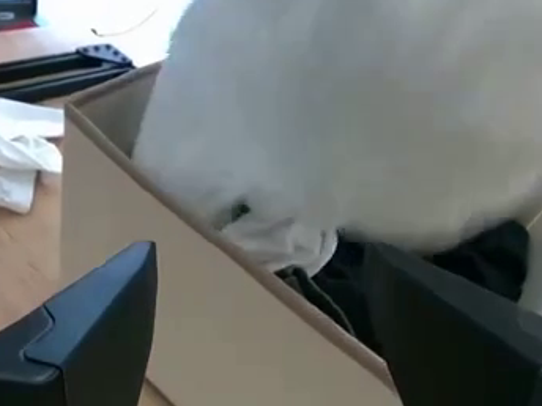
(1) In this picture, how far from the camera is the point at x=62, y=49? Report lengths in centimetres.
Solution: 73.3 cm.
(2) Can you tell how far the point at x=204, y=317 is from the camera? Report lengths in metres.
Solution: 0.324 m.
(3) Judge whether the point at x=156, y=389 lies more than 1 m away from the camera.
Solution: No.
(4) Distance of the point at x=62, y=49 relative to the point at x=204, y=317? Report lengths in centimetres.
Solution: 58.0 cm.
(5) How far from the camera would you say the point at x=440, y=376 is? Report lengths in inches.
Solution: 3.2 in.
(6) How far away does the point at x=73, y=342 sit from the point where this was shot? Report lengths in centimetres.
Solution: 6.2 cm.
